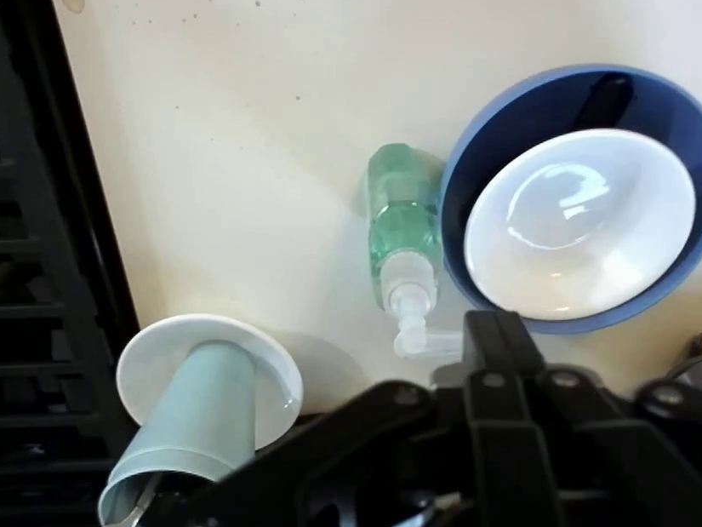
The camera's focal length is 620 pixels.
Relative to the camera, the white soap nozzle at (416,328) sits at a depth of 11.7 in.
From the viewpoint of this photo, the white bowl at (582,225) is 15.9 in away.
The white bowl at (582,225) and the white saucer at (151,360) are 12.8 in apart.
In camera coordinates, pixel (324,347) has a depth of 19.8 in.
